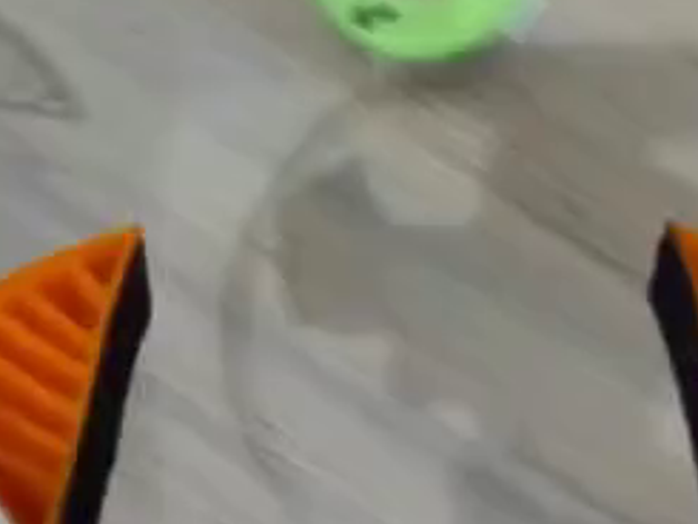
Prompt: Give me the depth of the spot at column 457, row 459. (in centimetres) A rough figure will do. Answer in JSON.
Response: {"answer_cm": 46}

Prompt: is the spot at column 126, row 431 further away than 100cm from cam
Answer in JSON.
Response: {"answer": false}

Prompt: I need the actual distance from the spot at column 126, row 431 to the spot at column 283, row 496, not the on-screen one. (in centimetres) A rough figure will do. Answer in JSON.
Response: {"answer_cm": 7}

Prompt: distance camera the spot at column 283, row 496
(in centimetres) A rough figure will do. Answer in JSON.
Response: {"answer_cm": 46}

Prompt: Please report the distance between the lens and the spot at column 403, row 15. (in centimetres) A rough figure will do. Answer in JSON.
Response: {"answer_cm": 41}

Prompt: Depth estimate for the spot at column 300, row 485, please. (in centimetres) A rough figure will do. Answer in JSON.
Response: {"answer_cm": 46}

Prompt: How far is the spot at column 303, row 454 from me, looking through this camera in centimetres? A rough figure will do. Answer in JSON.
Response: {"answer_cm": 46}

